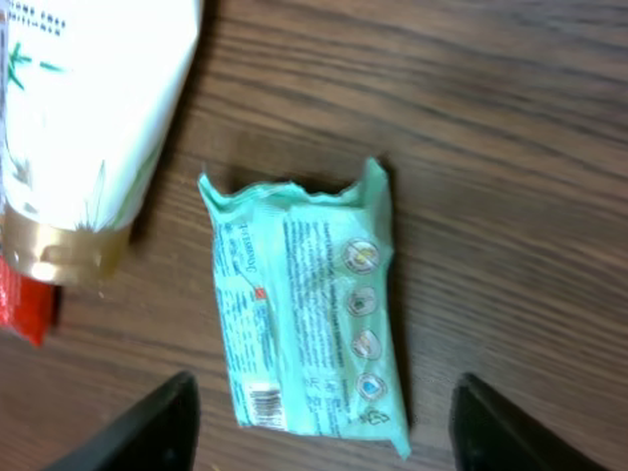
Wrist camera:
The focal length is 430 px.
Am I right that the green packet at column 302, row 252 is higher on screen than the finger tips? Yes.
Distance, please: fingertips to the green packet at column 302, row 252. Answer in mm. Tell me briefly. About 68 mm straight-line.
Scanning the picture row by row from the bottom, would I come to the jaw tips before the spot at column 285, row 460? No.
